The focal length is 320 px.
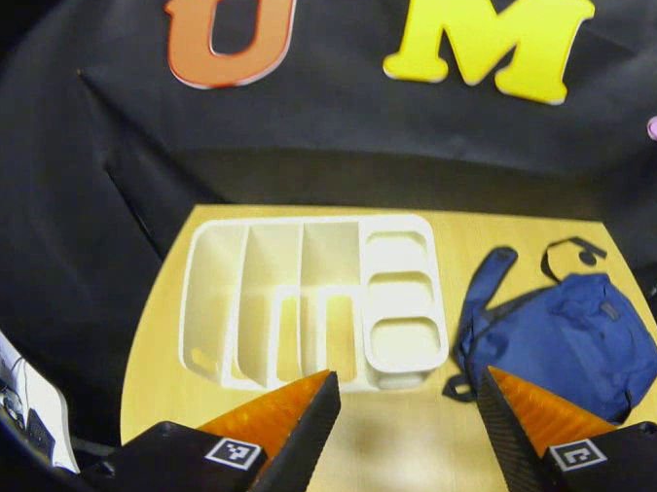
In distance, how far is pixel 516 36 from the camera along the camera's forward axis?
1.005 ft

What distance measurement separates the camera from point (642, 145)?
1.162 feet

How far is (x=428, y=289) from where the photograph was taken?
34.9cm

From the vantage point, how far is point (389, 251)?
377 millimetres

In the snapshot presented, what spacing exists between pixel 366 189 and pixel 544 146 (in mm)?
386

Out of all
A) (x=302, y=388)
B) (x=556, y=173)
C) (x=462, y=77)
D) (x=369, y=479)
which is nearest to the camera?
(x=302, y=388)

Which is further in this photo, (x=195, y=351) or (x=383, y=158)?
(x=383, y=158)

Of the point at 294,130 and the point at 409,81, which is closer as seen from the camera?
the point at 409,81

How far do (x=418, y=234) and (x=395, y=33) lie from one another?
0.359 metres

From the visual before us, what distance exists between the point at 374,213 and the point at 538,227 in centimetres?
40.6

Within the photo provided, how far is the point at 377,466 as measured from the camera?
32.4cm

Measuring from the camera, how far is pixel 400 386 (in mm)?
375

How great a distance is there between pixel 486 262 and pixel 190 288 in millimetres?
535

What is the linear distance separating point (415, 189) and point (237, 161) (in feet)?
1.272

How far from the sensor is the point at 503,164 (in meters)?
0.527

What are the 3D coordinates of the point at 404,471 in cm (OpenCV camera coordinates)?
(7.5, 35.8, 31.4)

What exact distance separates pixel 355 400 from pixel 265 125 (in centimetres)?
55.0

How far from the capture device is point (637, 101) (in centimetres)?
28.5

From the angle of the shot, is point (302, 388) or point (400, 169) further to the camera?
point (400, 169)

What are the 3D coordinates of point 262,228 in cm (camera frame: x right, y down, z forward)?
(-9.5, -2.7, 43.2)

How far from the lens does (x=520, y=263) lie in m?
0.547

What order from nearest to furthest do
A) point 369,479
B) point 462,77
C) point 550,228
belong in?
point 369,479, point 462,77, point 550,228

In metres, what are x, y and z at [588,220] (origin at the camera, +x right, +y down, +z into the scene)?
(0.676, -0.084, 0.600)
